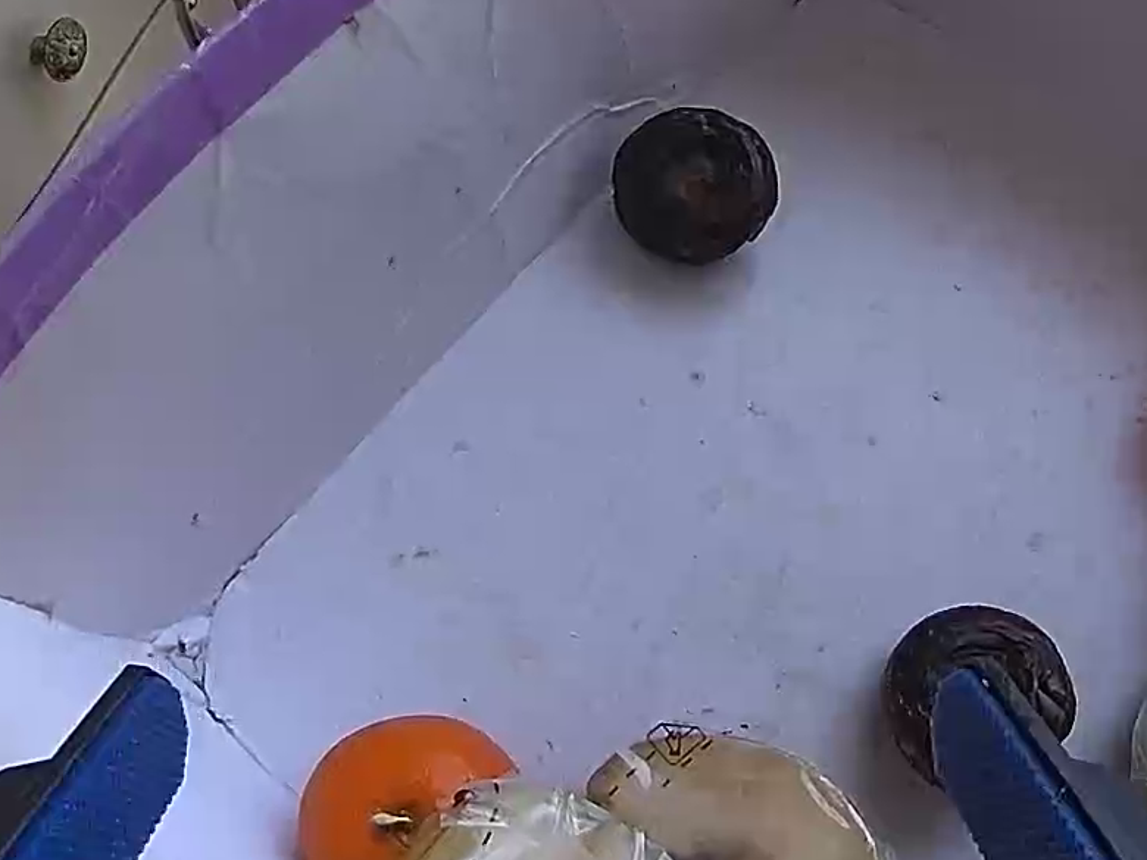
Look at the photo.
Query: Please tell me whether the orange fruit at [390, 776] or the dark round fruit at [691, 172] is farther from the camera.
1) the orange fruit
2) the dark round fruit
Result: 2
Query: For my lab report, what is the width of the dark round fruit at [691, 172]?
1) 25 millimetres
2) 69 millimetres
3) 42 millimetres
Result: 3
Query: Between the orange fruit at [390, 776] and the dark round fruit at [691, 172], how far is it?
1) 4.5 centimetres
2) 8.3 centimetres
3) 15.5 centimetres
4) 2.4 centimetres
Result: 3
